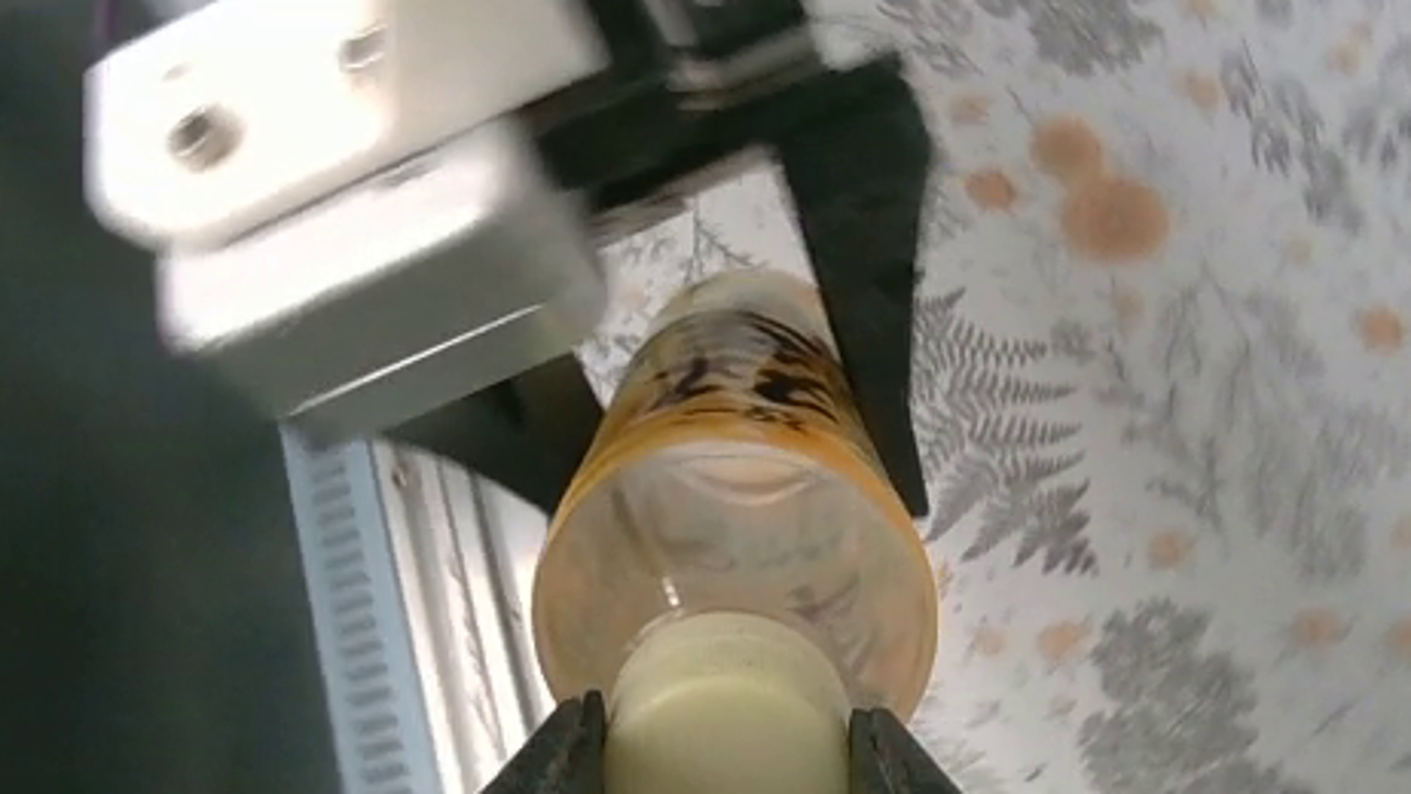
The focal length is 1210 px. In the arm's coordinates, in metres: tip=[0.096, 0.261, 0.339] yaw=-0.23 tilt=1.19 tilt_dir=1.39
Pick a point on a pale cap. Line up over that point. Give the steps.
Pale cap: at (719, 749)
Spot straight below the gripper: (734, 726)
Gap right in the picture ≈ 0.001 m
Gap up in the picture ≈ -0.007 m
Picture right, in the arm's axes = (cos(yaw), sin(yaw)) = (cos(-0.23), sin(-0.23)) = (0.974, -0.228)
Picture up, in the arm's axes = (-sin(yaw), cos(yaw)) = (0.228, 0.974)
Move = gap right × picture right + gap up × picture up = 0.001 × (0.974, -0.228) + (-0.007) × (0.228, 0.974) = (-0.001, -0.007) m
Goal = tip + move = (0.096, 0.261) + (-0.001, -0.007) = (0.095, 0.254) m
Length of the move = √((-0.001)² + (-0.007)²) = 0.007 m
Already lined up (within 0.02 m)? 0.007 < 0.02, so yes
